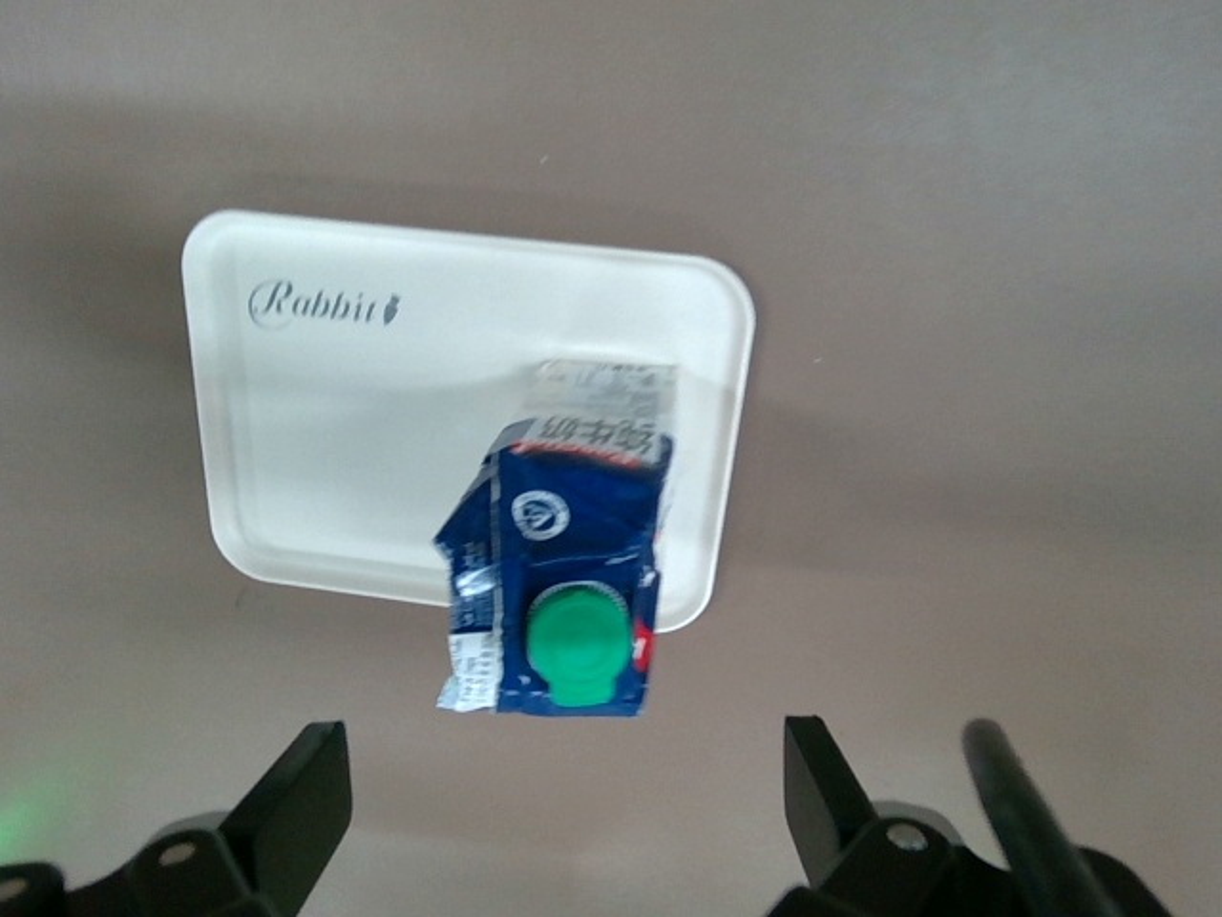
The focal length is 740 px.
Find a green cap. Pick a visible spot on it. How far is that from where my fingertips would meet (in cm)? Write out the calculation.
Where the fingertips would meet: at (567, 730), depth ≈ 16.4 cm
Green cap: at (579, 629), depth ≈ 22.0 cm
Forward = object depth − fingertip depth = 22.0 − 16.4 = 5.6 cm
Right of the fingertips ≈ 0.0 cm
Down from the fingertips ≈ -1.0 cm
Distance = √(forward² + right² + down²) = √(5.6² + 0.0² + (-1.0)²) = 5.7 cm
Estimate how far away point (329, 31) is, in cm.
35.9
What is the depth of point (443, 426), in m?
0.421
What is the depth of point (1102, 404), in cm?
38.5
